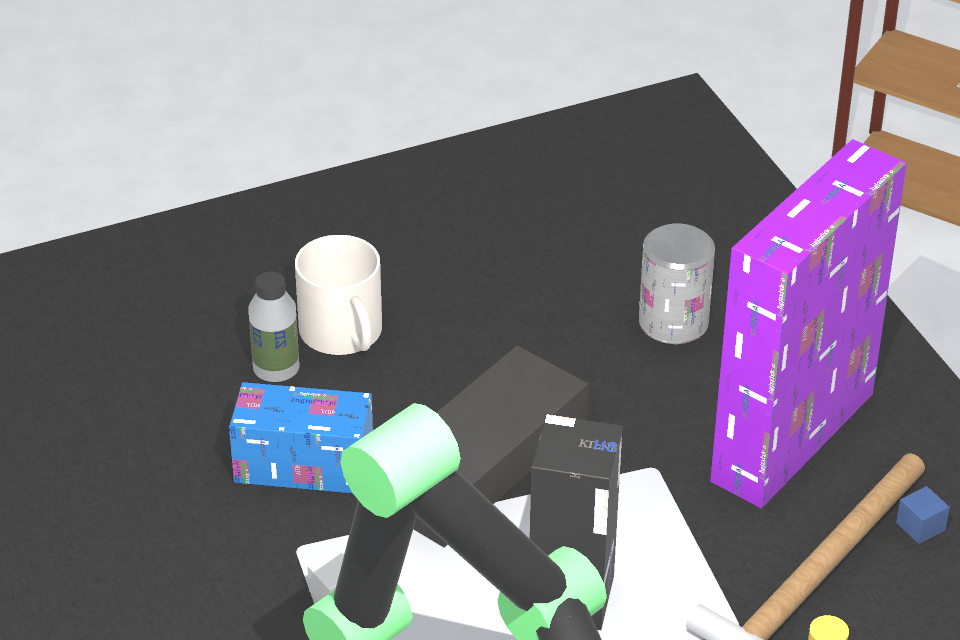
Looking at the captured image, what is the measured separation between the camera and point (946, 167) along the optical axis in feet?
12.850

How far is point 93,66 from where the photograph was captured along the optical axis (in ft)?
13.558

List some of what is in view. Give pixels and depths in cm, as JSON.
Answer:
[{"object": "can", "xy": [676, 283], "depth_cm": 252.8}]

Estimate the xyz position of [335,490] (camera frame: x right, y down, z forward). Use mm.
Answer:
(-142, 168, 2422)

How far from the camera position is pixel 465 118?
4.026 m

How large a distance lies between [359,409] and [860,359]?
50.3 centimetres

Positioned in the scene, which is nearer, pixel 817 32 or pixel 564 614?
pixel 564 614

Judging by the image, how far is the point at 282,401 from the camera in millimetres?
2409

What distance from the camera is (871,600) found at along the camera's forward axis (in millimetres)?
2318

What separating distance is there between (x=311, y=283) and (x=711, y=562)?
1.660 feet

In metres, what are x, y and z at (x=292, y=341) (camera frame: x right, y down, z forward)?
(-0.192, 0.022, 2.521)

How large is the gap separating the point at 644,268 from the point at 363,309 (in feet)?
0.966

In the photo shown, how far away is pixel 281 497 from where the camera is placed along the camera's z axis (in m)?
2.418

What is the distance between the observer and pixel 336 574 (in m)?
2.290

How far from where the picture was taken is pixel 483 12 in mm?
4255

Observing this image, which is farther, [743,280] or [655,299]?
[655,299]

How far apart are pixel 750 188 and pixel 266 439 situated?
0.703 metres

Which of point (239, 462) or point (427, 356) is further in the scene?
point (427, 356)
